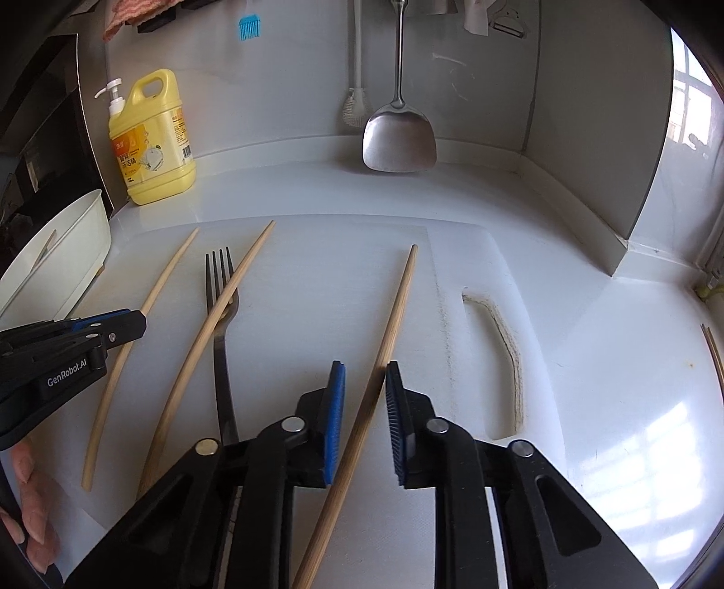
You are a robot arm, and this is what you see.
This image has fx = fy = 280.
<question>Is pixel 572,384 set back farther from the camera than pixel 188,424?</question>
<answer>Yes.</answer>
<question>what depth is pixel 351,382 at
Give it in centimeters. Reply in plain English.</question>
<answer>Seen from the camera, pixel 351,382 lies at a depth of 12.9 centimetres.</answer>
<question>Pixel 338,93 vs pixel 211,224: how much deeper into the scene is the first (centimeters)? Reply in plain English.</question>
<answer>The depth of pixel 338,93 exceeds that of pixel 211,224 by 7.8 centimetres.</answer>
<question>Now find how far pixel 188,424 is from pixel 542,216. Give it in centimeters. Reply in plain English.</question>
<answer>As the crow flies, pixel 542,216 to pixel 188,424 is 38.5 centimetres.</answer>
<question>How much distance separates the camera from pixel 542,216 (centimeters)? Reply in plain English.</question>
<answer>Pixel 542,216 lies at roughly 27.5 centimetres from the camera.</answer>
